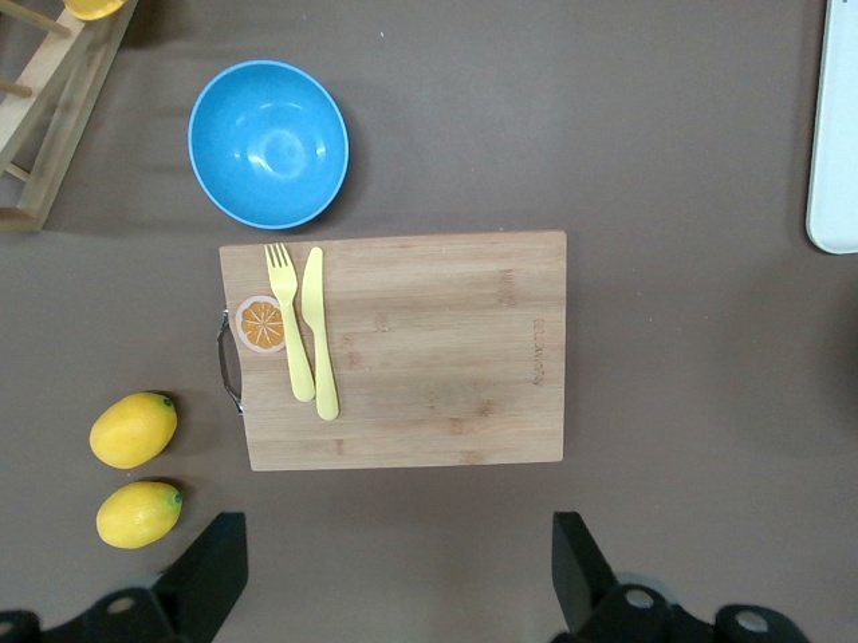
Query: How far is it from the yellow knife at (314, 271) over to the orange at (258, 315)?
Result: ~2.8in
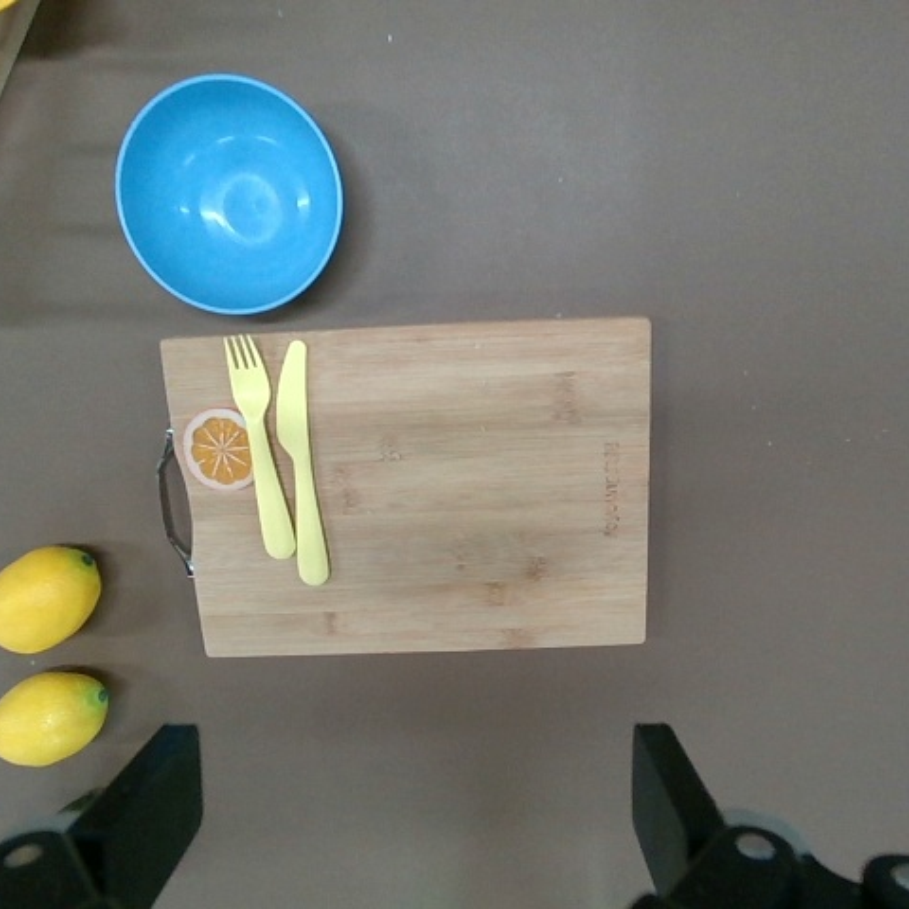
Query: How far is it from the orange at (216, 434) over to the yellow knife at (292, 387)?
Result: ~2.5in
